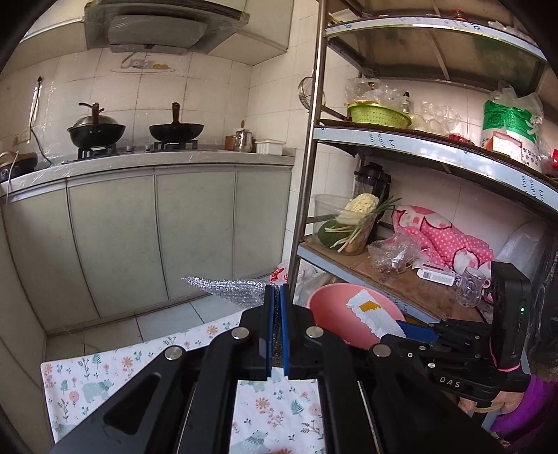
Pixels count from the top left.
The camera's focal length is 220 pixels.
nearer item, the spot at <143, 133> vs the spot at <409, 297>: spot at <409, 297>
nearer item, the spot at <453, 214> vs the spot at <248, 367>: spot at <248, 367>
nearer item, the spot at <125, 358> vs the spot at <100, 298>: spot at <125, 358>
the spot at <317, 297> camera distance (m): 0.464
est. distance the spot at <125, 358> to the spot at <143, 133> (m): 1.316
